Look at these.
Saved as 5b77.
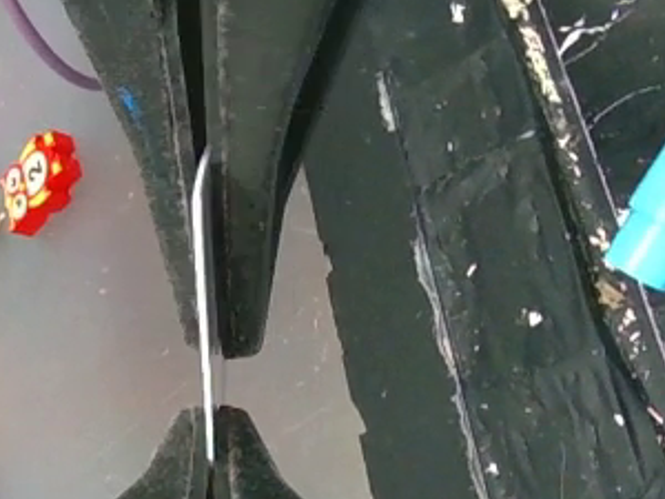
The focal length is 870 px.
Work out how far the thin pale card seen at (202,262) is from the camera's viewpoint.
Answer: About 131 mm
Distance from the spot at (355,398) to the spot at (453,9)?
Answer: About 187 mm
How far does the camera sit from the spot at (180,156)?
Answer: About 123 mm
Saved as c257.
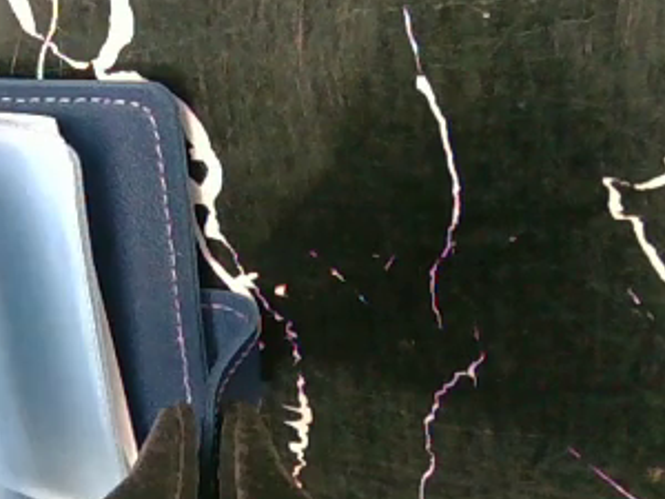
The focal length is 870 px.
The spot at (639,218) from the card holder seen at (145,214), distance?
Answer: About 82 mm
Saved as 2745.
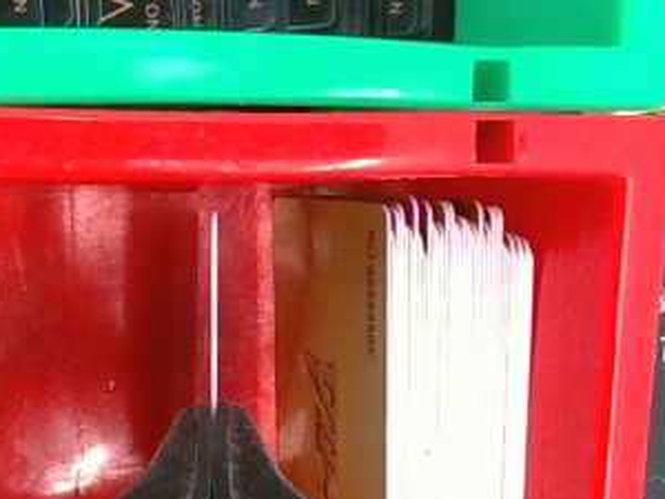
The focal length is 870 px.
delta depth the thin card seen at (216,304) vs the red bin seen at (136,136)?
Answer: About 82 mm
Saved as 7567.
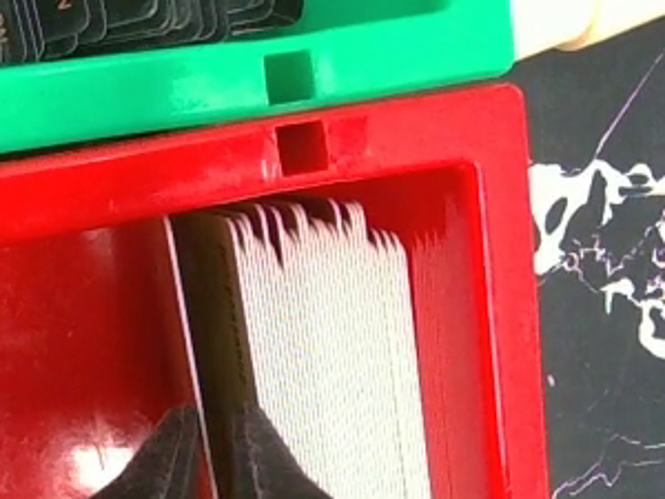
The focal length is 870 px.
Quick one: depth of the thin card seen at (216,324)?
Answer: About 156 mm
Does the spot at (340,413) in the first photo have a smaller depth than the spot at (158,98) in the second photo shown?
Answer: No
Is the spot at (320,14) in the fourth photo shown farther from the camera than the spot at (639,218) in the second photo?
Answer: Yes
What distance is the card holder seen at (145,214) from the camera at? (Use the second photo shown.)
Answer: About 155 mm
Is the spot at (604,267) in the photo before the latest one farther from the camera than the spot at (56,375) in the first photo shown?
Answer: No
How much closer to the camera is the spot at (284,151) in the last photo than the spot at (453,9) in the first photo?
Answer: 301 mm
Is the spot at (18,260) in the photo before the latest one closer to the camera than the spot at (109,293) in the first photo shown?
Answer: Yes
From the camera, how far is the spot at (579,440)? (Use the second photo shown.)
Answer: About 158 mm
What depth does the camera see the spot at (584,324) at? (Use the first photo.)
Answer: About 358 mm
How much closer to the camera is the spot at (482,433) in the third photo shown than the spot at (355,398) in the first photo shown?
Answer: 239 mm
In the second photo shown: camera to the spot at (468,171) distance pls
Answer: About 141 mm
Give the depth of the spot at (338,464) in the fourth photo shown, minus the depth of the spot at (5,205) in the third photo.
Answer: -38 mm
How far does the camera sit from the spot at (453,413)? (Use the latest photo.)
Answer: About 148 mm
